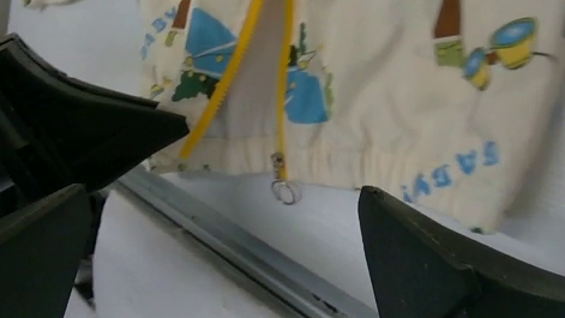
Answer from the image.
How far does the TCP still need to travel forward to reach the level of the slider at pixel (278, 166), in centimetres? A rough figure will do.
12 cm
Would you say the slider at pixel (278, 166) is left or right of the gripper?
Right
